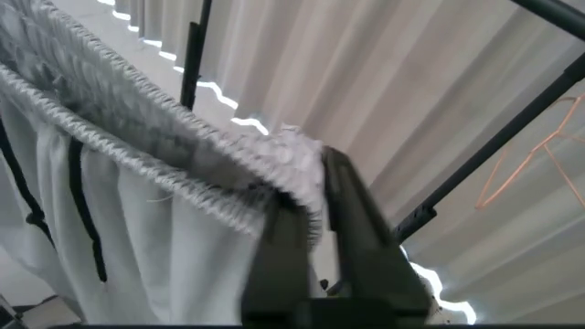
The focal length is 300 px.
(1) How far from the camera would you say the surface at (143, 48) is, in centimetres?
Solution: 182.9 cm
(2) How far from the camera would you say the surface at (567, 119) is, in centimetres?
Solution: 85.2 cm
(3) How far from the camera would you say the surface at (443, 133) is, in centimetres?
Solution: 111.1 cm
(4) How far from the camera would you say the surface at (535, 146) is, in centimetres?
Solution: 96.0 cm
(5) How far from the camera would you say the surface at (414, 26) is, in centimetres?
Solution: 102.7 cm
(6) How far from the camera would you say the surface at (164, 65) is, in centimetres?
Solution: 180.3 cm
